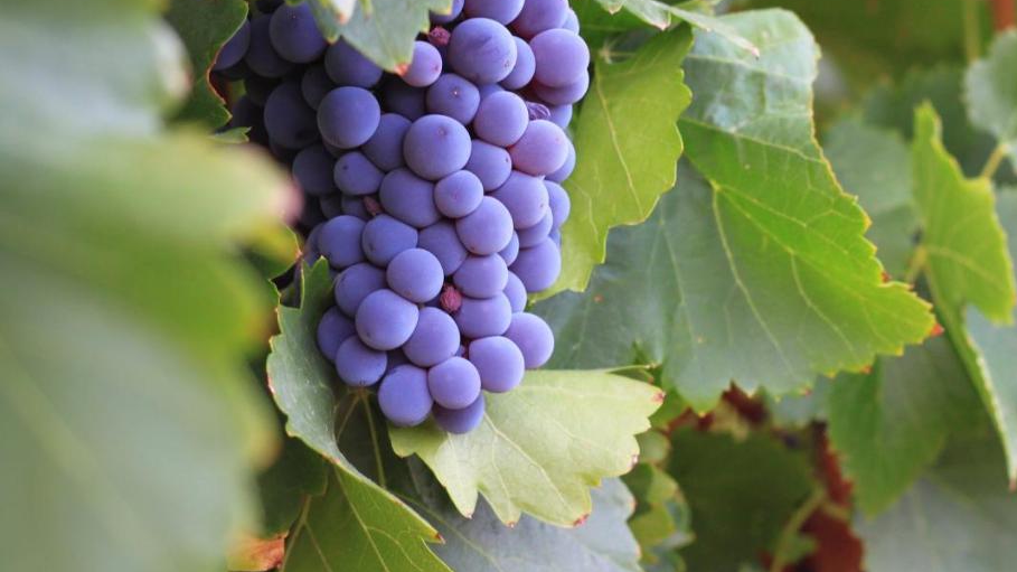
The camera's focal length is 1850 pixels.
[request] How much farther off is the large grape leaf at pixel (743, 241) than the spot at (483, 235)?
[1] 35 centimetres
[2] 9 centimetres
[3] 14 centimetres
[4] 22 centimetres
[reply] 2
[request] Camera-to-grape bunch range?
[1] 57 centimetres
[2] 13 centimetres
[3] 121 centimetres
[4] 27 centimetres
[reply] 1
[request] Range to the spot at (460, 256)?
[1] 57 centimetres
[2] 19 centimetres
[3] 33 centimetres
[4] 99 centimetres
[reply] 1
